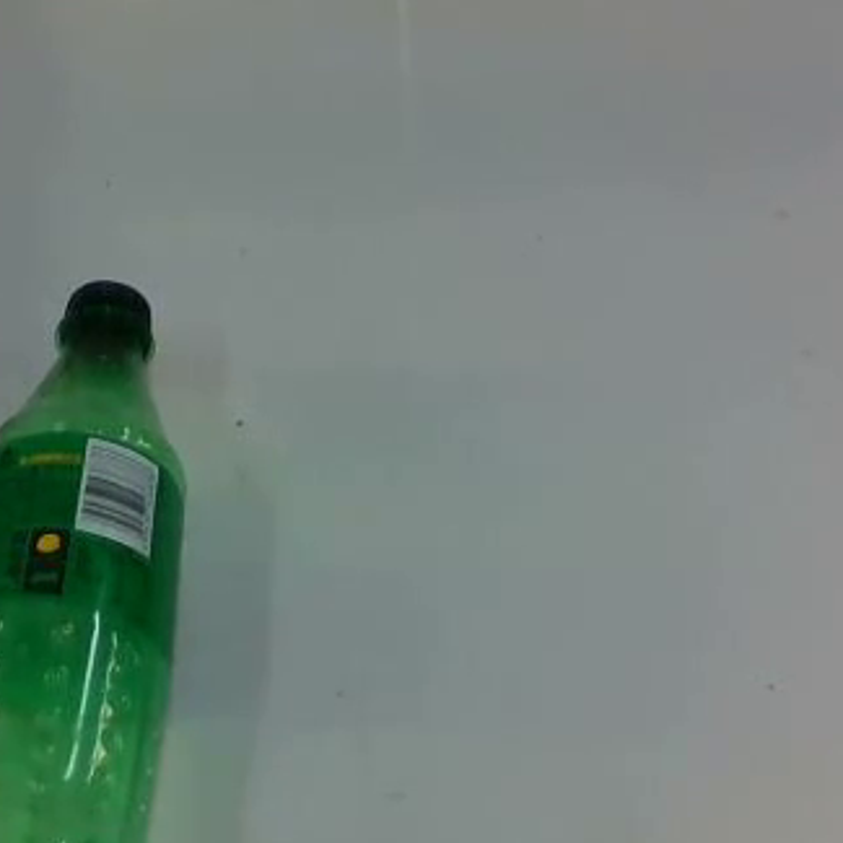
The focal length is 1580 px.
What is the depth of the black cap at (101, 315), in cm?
51.4
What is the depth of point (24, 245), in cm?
58.8
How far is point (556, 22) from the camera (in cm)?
68.0
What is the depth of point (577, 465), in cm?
51.9
